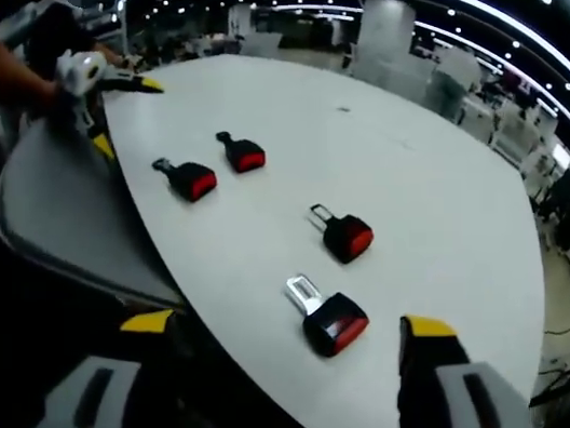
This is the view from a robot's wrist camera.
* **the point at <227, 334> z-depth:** 18.7 cm.
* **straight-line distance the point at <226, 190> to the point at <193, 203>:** 5.2 cm.
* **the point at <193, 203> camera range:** 30.4 cm.
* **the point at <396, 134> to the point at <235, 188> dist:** 48.1 cm.
